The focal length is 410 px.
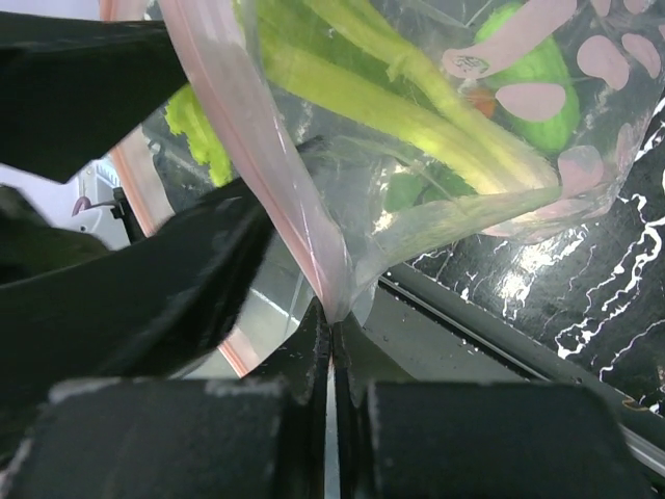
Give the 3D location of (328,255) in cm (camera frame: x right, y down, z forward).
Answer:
(-0.2, 0.0, 11.5)

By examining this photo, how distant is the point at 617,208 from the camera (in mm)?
326

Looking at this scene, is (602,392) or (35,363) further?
(602,392)

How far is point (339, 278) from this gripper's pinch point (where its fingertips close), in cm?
3.3

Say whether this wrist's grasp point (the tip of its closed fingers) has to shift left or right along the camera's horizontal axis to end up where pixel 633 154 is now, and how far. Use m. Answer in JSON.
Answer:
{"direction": "right", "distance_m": 0.229}

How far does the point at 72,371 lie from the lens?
6.4 centimetres

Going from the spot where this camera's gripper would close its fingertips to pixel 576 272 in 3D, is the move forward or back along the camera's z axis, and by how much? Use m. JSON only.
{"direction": "forward", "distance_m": 0.209}

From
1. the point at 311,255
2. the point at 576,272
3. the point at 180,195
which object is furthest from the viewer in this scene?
the point at 180,195

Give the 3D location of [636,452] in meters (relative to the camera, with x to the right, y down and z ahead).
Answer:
(0.285, 0.189, 0.382)

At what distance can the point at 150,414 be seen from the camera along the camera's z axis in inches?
1.29

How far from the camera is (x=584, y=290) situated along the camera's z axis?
36.0cm

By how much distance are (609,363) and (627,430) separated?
7.7 cm

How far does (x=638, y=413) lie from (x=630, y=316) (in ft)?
0.325

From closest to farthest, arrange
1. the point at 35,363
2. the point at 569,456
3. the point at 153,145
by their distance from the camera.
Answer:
1. the point at 569,456
2. the point at 35,363
3. the point at 153,145

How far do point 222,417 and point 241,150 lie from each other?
77mm

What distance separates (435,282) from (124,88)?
36.6cm

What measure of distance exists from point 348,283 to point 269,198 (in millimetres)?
36

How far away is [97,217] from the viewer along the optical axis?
17.19 inches

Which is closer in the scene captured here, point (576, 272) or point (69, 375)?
point (69, 375)

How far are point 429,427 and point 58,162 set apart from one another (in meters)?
0.151

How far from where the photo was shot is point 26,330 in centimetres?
6.5

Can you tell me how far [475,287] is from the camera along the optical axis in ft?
1.357

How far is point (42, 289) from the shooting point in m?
0.073

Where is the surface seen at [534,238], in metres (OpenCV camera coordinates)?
(0.180, -0.014, 0.368)

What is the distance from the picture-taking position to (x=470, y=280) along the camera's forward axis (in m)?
0.414

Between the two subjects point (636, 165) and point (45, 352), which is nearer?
point (45, 352)

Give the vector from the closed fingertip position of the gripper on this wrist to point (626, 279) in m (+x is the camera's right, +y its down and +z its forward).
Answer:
(0.246, 0.002, 0.190)
